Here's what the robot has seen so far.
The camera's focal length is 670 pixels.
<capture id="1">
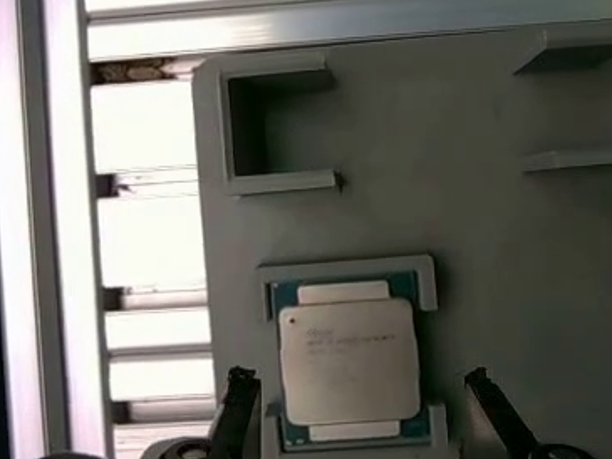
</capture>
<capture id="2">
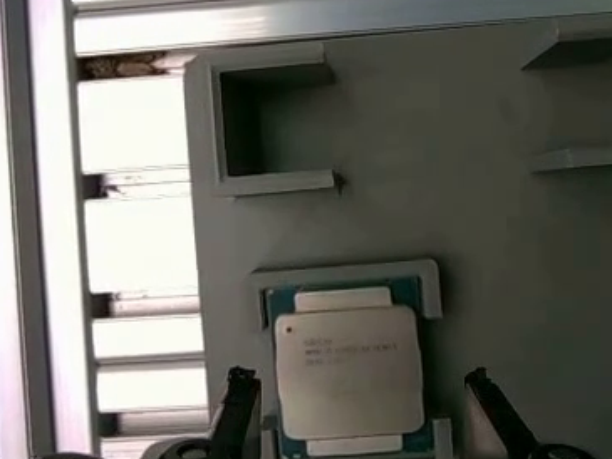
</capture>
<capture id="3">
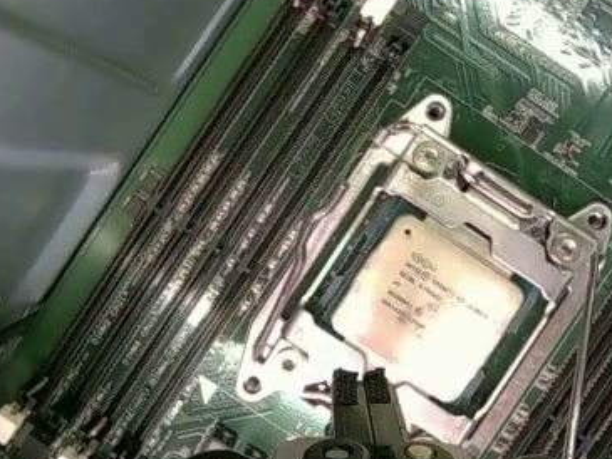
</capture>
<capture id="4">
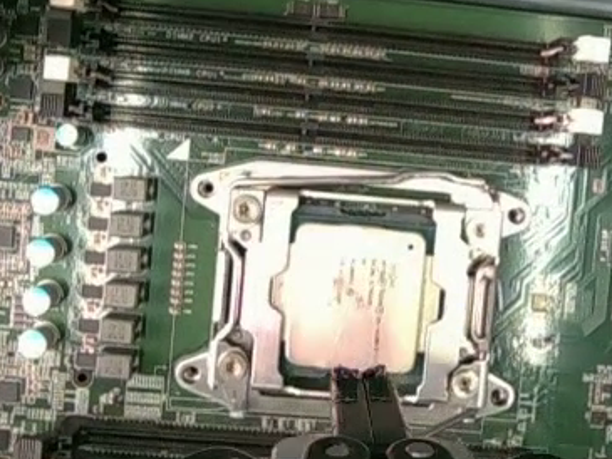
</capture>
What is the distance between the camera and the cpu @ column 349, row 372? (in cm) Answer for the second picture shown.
19.8
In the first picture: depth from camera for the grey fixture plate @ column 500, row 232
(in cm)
22.0
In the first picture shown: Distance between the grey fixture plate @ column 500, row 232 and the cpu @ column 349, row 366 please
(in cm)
6.6
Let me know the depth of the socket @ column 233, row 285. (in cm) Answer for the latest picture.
20.1
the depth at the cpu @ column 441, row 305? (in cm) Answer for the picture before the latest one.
18.7
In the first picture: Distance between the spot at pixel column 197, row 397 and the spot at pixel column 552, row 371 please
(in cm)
12.2
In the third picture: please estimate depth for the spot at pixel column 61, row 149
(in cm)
14.6
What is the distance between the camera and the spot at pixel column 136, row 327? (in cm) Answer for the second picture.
22.6
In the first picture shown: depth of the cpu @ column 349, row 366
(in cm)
21.1
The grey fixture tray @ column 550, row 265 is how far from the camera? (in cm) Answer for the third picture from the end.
20.6
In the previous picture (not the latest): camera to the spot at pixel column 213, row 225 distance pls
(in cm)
19.4
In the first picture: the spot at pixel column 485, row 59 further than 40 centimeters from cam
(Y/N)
N.
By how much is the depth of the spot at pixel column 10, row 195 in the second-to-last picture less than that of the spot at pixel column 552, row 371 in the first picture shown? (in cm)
7.5
